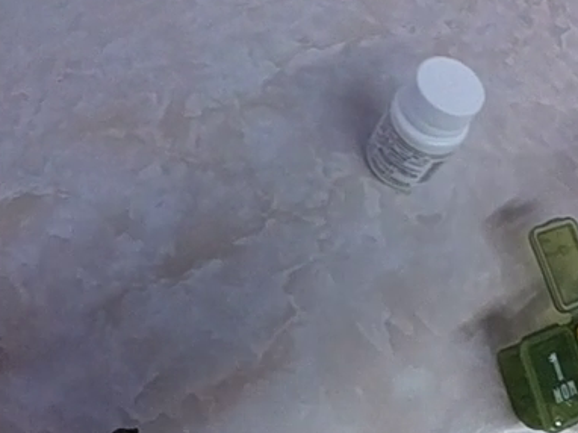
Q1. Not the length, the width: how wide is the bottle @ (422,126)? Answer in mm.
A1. 32

